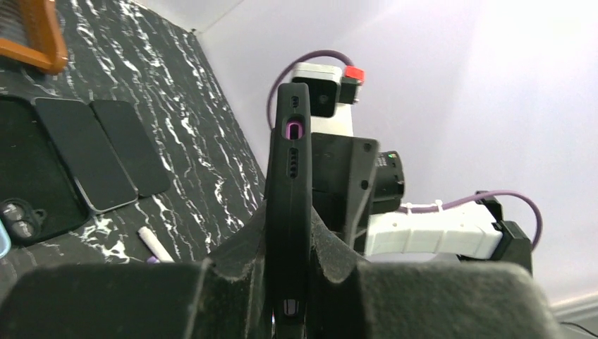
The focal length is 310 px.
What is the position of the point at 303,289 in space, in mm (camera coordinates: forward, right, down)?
(91, 3, 35)

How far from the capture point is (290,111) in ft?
0.35

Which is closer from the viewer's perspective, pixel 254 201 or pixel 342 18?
pixel 254 201

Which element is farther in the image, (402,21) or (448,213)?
(402,21)

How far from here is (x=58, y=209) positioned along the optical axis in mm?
305

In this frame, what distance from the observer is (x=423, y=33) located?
696 millimetres

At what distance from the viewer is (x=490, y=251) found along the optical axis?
1.268ft

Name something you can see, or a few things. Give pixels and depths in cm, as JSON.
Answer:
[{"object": "loose black case", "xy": [28, 176], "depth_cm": 29.3}]

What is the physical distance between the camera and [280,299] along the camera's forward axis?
91mm

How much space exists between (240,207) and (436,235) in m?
0.38

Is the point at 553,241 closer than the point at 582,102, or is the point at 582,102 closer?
the point at 582,102

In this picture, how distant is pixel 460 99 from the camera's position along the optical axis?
689mm

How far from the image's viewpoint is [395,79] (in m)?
0.73

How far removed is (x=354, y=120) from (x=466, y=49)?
11.38 inches

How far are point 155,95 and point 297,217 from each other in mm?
540

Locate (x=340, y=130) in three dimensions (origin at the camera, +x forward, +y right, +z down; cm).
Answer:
(28.1, 4.3, -3.9)

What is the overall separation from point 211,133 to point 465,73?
582 mm

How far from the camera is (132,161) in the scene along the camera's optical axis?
1.370ft
